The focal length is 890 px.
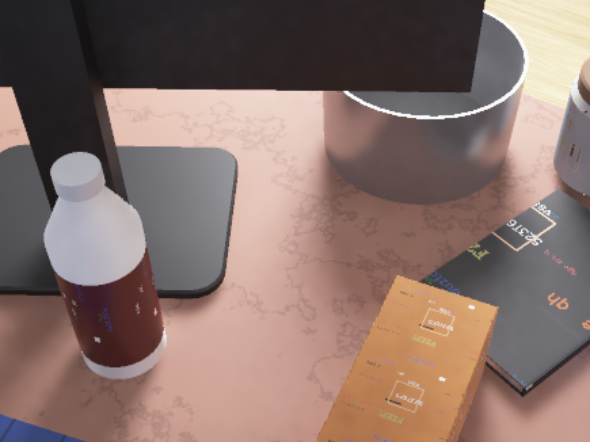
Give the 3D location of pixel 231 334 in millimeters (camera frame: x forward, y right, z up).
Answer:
(664, -48, -85)

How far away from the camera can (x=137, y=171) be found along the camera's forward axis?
0.777 metres

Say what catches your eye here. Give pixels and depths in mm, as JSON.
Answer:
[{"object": "box", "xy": [389, 439], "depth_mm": 515}, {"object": "bottle", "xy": [103, 271], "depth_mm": 555}, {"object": "monitor", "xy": [117, 10], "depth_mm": 598}]

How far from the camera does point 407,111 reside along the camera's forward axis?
0.835m

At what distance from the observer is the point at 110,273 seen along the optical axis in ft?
1.831

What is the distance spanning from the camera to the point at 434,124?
689 millimetres

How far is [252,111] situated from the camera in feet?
2.777

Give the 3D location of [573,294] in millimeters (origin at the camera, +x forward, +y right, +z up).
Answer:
(670, 210, -56)

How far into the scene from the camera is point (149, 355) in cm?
63.5

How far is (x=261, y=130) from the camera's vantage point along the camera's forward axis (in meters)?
0.827

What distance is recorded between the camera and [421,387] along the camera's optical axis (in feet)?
1.771
